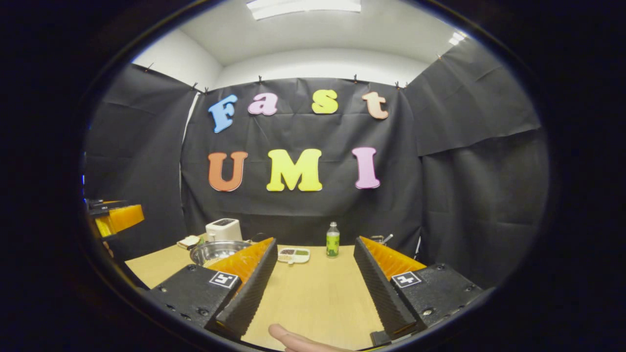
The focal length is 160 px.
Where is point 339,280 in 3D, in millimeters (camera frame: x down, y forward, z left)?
(436, 481, -94)

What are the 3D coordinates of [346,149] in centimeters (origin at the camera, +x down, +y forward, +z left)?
(-23.8, 103.9, -21.5)

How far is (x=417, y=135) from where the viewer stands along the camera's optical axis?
973mm

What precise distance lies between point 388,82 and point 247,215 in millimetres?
1841

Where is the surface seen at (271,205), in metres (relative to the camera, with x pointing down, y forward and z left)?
(0.191, 1.007, 0.287)

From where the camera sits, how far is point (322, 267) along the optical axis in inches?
23.63

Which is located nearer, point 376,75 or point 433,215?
point 433,215

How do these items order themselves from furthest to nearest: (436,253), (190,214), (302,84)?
(302,84)
(190,214)
(436,253)

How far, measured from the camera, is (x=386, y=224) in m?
0.972

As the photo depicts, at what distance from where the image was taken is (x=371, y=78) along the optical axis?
1178 mm

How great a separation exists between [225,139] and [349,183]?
38.44 inches

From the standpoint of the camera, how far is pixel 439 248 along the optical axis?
0.651m

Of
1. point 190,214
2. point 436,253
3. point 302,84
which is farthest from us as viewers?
point 302,84

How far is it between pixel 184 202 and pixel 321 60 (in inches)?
76.95

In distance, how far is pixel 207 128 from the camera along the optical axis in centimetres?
100.2

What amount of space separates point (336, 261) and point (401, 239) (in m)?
0.587

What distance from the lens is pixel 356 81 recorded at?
110.4 centimetres

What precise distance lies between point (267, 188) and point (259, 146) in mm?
342

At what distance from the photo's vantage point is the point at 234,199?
3.239ft

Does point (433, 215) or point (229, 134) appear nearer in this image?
point (433, 215)

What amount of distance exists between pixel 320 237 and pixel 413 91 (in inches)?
60.02

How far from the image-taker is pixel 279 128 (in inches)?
41.64
